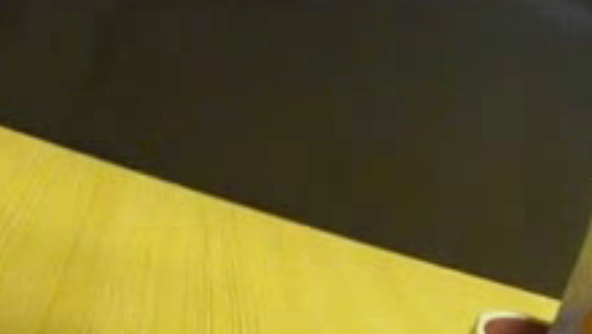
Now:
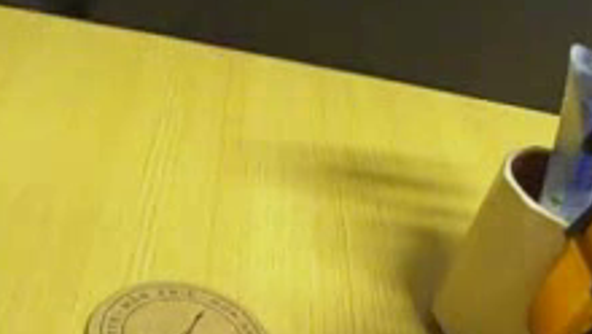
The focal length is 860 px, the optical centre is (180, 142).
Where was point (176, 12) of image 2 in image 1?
[45, 98]
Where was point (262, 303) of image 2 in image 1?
out of view
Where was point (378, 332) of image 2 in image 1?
out of view
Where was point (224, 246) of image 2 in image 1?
out of view
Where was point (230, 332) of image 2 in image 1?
out of view
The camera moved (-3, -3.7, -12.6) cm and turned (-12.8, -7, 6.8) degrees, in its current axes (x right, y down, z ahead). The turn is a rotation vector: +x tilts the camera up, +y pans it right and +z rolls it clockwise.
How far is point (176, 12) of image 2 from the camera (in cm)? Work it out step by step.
Match in image 1: (45, 98)
Lens distortion: too large to triangulate
Estimated depth: about 70.5 cm
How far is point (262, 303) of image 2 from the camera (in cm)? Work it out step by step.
Match in image 1: out of view, so can't triangulate
Estimated depth: about 45.6 cm
